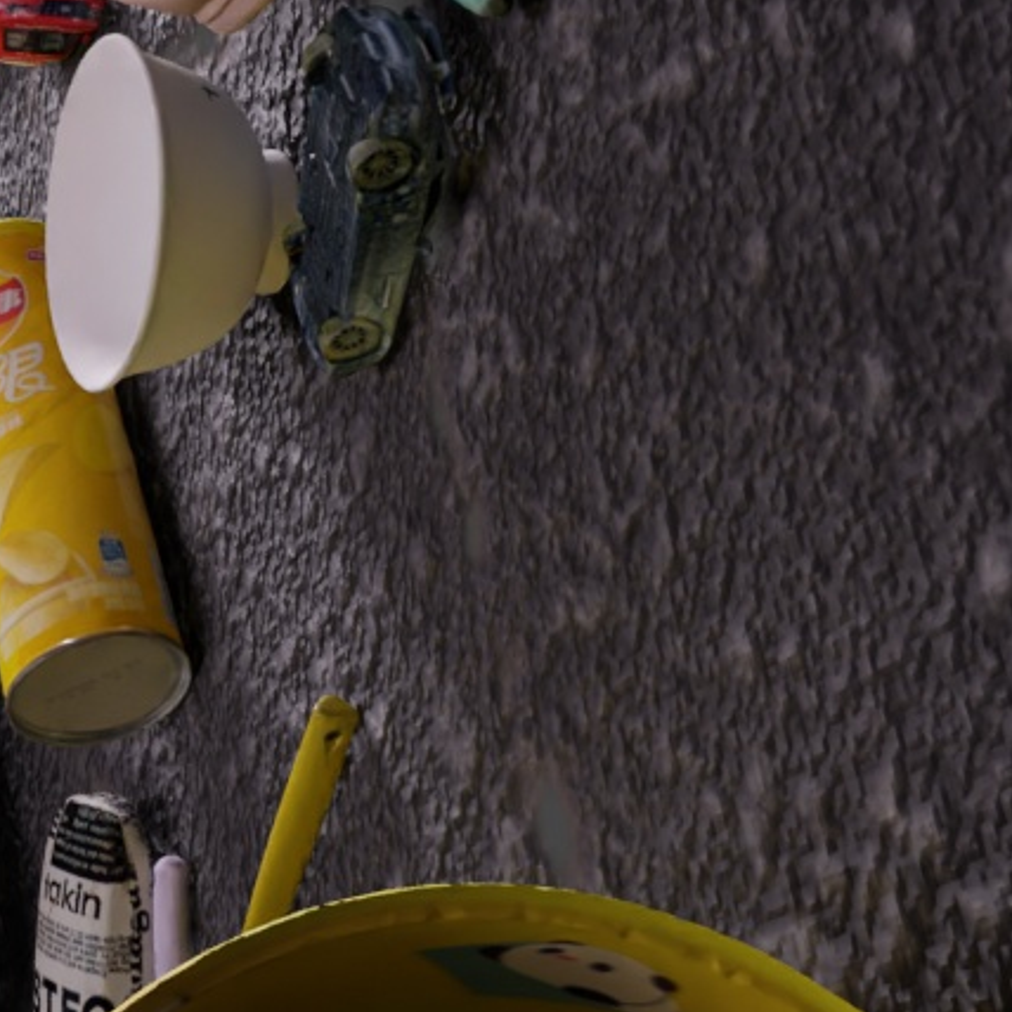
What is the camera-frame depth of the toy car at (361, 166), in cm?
63.5
